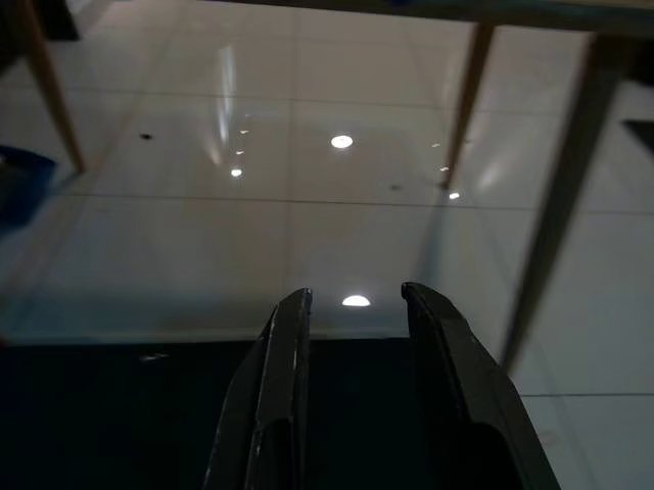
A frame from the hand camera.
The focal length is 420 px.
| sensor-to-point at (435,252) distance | 106.6 cm |
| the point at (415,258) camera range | 104.8 cm |
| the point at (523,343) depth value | 73.4 cm |
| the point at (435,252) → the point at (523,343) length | 37.0 cm |
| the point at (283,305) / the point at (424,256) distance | 99.1 cm |
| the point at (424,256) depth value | 105.5 cm |
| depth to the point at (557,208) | 57.0 cm |
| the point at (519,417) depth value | 6.8 cm |
